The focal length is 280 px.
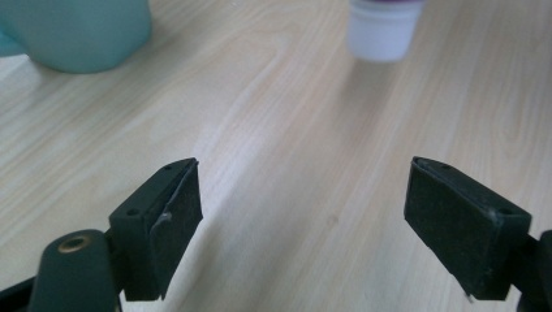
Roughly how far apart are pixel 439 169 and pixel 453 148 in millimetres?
110

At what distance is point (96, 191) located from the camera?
0.436ft

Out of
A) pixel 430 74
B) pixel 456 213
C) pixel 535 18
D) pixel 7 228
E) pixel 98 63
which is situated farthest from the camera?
pixel 535 18

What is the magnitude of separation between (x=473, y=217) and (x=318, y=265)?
8.0 centimetres

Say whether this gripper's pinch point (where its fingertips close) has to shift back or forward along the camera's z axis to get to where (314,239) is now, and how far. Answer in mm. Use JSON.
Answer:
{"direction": "forward", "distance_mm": 26}

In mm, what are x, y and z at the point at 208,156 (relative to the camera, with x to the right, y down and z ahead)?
(-35, 0, 149)

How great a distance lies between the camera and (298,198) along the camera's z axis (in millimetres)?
147

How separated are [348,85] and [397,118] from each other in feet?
0.124

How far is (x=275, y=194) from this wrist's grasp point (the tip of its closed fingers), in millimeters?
36

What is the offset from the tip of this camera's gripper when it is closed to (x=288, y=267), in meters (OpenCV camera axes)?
(-0.004, 0.044, 0.018)

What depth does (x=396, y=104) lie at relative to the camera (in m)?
0.182

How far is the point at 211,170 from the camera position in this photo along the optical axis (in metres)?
0.146

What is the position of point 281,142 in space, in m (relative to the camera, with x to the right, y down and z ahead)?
(0.003, -0.008, 0.159)

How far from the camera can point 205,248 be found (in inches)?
5.12

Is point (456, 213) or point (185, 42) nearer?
point (456, 213)

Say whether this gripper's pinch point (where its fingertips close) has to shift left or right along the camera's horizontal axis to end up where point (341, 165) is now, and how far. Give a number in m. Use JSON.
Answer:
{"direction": "right", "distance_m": 0.027}

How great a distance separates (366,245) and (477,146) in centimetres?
10.2

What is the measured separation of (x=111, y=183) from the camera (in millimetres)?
135

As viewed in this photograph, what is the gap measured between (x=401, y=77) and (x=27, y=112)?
222 millimetres

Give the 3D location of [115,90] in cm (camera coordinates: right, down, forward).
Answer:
(-9.0, -3.7, 15.7)

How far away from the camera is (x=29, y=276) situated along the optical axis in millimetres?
115

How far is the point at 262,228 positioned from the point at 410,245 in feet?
0.253

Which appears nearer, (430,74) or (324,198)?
(324,198)

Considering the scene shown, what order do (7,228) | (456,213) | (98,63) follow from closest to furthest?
1. (456,213)
2. (7,228)
3. (98,63)

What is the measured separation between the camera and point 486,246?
0.066m

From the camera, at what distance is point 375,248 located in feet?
0.464

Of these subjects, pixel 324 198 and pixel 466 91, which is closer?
pixel 324 198
